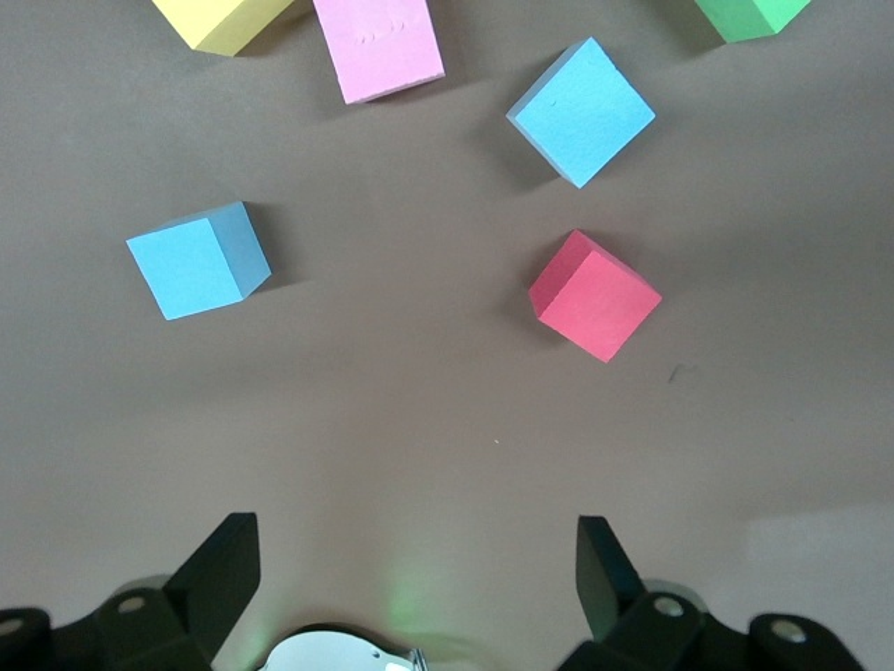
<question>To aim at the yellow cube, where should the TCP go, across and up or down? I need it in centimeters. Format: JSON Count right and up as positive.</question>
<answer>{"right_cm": -12.1, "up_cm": 22.5}</answer>
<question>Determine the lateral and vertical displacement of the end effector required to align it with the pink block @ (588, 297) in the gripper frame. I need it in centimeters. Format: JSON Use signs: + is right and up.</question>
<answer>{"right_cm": 10.2, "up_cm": 7.4}</answer>
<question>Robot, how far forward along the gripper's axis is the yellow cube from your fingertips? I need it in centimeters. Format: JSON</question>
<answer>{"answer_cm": 15.5}</answer>
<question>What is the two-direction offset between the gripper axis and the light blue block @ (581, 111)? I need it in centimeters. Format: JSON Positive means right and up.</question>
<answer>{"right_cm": 8.6, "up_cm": 18.3}</answer>
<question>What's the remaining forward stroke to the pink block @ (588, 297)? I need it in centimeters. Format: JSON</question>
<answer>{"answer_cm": 20.8}</answer>
